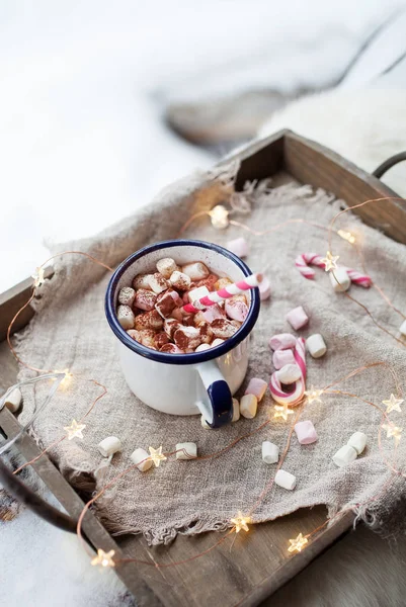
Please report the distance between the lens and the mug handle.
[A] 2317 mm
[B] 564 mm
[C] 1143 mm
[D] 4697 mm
B
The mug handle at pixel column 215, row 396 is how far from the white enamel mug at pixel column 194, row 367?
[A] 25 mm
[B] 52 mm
A
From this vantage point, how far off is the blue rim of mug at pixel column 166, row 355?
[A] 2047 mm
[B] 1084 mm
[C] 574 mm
C
